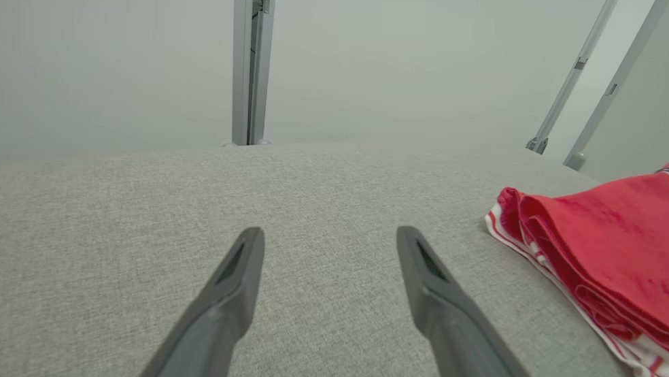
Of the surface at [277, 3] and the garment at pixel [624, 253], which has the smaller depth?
The garment at pixel [624, 253]

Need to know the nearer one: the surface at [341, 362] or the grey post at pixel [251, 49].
The surface at [341, 362]

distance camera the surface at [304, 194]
278 mm

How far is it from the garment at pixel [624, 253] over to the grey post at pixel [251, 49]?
596 mm

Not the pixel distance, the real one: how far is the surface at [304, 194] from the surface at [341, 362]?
152 mm

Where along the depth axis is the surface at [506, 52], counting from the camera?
896 mm

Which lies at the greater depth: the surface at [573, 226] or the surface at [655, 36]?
The surface at [655, 36]

